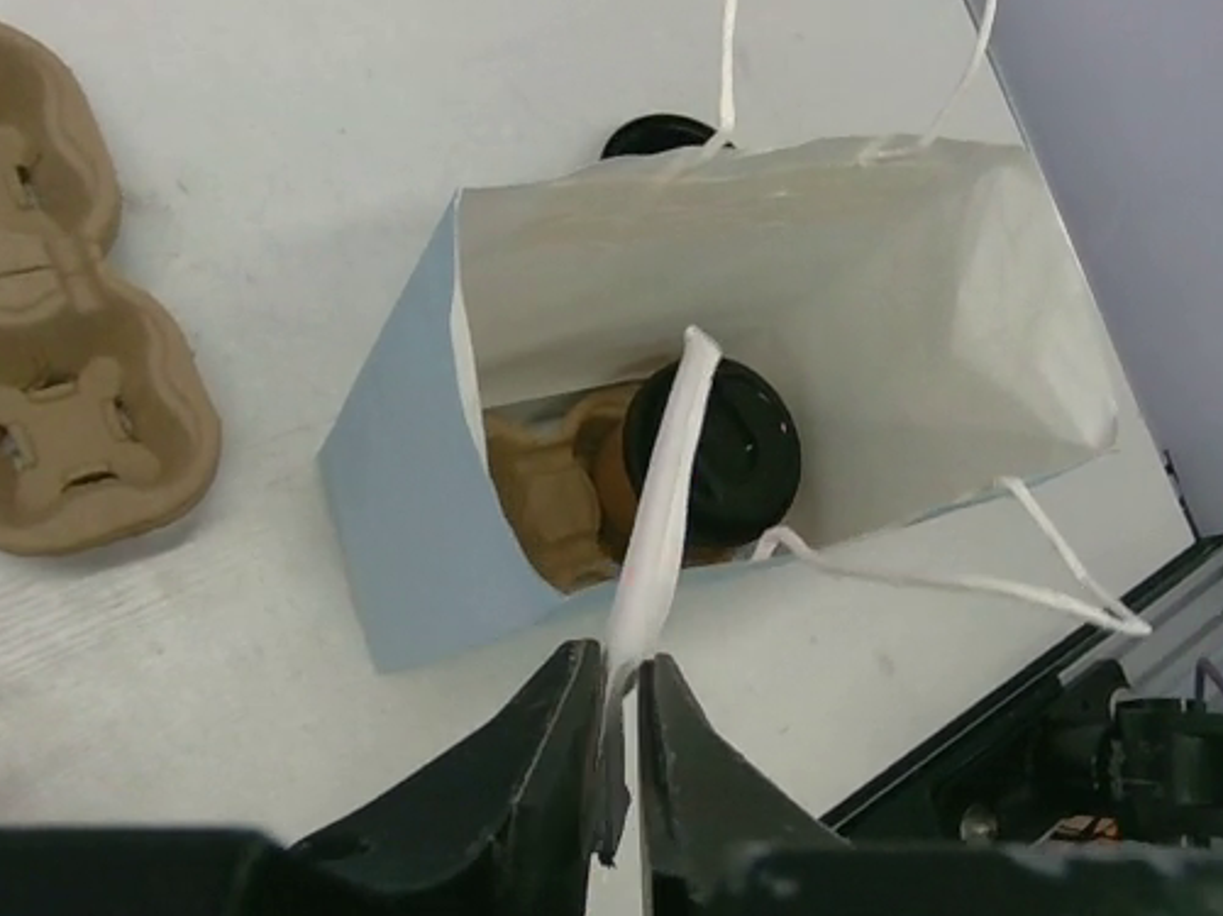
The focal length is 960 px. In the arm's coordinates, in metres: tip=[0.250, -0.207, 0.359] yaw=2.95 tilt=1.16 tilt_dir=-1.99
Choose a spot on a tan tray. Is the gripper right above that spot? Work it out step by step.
Tan tray: pixel (45, 389)
Where the gripper would land: (313, 729)
Gap right in the image ~ -0.124 m
Gap up in the image ~ 0.137 m
Image right, in the arm's axes = (cos(yaw), sin(yaw)) = (cos(2.95), sin(2.95)) = (-0.982, 0.190)
Image up, in the arm's axes = (-sin(yaw), cos(yaw)) = (-0.190, -0.982)
Move = gap right * image right + gap up * image up = -0.124 * (-0.982, 0.190) + 0.137 * (-0.190, -0.982) = (0.096, -0.158) m
New position = tip + move = (0.250, -0.207) + (0.096, -0.158) = (0.346, -0.365) m
Length of the move = sqrt(0.096**2 + (-0.158)**2) = 0.185 m
Lined up (within 0.02 m)? 0.185 >= 0.02, so no
